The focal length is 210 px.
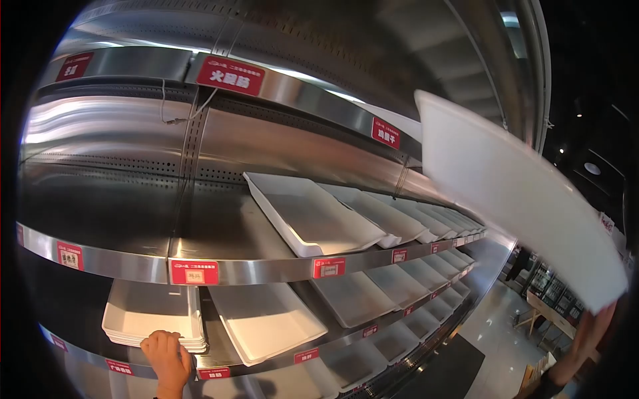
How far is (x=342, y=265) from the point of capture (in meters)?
0.423

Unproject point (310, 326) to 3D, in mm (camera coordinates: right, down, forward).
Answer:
(-52, 363, 530)

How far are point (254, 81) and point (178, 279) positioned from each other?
0.297 metres

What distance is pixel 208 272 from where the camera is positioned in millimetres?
267

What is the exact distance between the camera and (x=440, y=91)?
982 millimetres

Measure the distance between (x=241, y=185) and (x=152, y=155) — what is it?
1.135ft

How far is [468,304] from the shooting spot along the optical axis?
1428 millimetres

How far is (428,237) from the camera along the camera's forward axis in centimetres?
68.5

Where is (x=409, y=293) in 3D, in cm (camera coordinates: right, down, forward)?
(38.9, 42.3, 85.2)

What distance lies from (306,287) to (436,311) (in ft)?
3.906

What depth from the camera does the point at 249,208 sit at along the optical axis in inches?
22.07

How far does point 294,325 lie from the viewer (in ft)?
1.719

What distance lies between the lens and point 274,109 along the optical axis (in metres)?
0.635

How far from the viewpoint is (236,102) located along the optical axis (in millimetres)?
557

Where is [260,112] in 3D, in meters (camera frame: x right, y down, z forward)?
(-0.225, -0.309, 0.613)
